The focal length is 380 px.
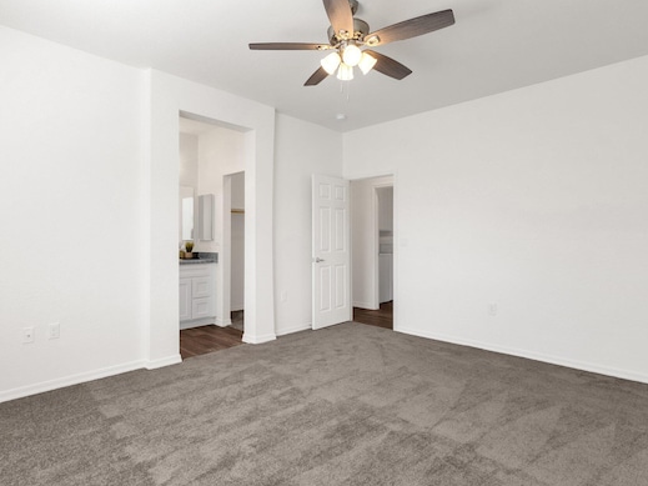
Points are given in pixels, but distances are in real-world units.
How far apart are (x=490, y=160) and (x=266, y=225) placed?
104 inches

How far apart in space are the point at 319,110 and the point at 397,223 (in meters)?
1.77

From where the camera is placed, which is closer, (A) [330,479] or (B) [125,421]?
(A) [330,479]

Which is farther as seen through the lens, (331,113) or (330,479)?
(331,113)

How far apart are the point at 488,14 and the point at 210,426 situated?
11.0ft

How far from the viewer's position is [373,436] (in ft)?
7.73

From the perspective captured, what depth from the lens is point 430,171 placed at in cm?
480

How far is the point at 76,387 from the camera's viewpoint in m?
2.97

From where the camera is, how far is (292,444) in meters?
2.24

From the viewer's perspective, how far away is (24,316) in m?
2.80

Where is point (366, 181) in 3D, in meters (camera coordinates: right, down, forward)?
(0.72, -1.07, 6.64)

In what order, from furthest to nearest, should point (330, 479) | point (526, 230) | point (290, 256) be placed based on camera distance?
point (290, 256) → point (526, 230) → point (330, 479)

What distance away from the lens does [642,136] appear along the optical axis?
3.45 metres

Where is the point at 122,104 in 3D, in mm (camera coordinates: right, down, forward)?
(-1861, -1282, 3364)

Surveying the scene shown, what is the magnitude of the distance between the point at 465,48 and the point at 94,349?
159 inches

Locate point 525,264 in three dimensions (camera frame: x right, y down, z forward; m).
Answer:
(2.07, 0.22, 4.08)

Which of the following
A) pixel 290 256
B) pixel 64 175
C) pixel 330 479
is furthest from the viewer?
pixel 290 256

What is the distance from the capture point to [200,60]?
10.7 ft

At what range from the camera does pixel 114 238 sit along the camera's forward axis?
331cm

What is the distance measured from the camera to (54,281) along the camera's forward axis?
295 cm

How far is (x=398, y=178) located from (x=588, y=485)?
12.3ft

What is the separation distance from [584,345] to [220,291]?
4186 mm

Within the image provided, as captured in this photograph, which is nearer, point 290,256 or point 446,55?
point 446,55
